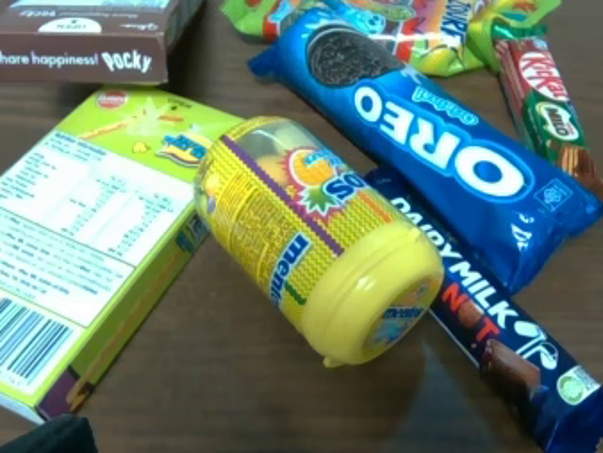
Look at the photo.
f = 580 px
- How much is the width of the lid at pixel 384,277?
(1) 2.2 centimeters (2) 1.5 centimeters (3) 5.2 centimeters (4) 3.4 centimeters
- 3
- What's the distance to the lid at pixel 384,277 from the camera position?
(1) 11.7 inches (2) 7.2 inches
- 2
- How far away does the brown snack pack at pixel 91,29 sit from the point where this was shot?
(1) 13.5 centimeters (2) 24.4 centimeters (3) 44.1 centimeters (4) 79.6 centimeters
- 2
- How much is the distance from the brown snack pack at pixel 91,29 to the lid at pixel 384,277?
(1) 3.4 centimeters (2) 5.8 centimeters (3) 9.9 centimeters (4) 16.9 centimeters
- 4
